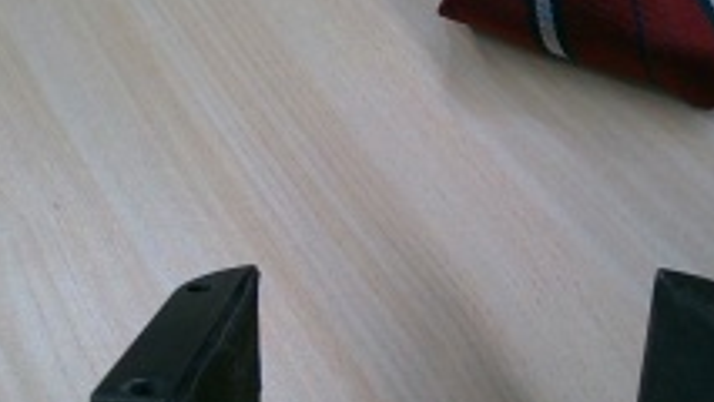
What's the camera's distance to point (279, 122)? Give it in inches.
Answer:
7.2 in
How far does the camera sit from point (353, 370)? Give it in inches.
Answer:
6.1 in
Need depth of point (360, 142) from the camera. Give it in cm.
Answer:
17.6 cm
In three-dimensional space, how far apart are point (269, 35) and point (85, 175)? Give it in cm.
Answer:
5.9 cm
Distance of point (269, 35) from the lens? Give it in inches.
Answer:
7.5 in
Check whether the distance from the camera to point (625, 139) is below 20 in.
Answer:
yes
